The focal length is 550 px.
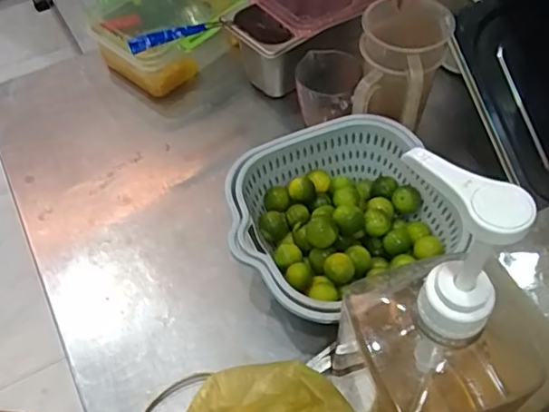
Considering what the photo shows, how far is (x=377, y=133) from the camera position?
58.7 cm

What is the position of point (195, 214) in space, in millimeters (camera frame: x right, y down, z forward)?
(-91, 10, 638)

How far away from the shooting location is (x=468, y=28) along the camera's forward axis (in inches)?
23.02

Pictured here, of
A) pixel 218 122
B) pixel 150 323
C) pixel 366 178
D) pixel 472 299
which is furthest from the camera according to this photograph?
pixel 218 122

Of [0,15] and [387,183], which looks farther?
[0,15]

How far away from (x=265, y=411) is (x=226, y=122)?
15.20 inches

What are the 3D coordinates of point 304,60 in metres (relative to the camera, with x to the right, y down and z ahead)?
(0.036, -0.175, 0.665)

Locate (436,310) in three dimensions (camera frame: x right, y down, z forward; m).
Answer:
(0.092, 0.060, 0.317)

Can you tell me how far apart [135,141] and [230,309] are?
0.895 ft

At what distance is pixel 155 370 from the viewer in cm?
52.4

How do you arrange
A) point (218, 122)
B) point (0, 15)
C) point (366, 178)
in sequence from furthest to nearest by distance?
point (0, 15), point (218, 122), point (366, 178)

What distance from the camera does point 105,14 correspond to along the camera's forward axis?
77.3 centimetres

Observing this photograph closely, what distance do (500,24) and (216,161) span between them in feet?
1.172

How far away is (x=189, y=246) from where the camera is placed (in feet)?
1.966

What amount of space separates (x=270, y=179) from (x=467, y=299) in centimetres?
30.4

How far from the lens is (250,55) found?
0.746 m

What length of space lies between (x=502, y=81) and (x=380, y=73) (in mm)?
143

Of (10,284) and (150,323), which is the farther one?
(10,284)

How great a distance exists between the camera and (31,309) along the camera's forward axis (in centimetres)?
140.0

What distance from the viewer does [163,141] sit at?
69.2 centimetres

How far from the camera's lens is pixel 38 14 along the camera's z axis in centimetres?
208.3

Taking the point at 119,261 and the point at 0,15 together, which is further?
the point at 0,15

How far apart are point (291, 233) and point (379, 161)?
0.133 m
